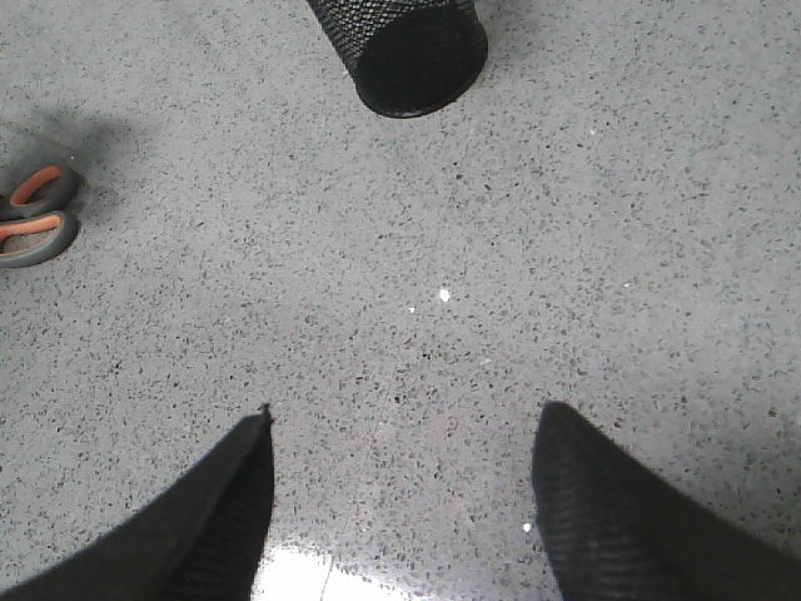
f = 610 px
<question>Is the scissors at pixel (26, 213) within a radius of 20 centimeters around the gripper fingertips? Yes or no?</question>
<answer>no</answer>
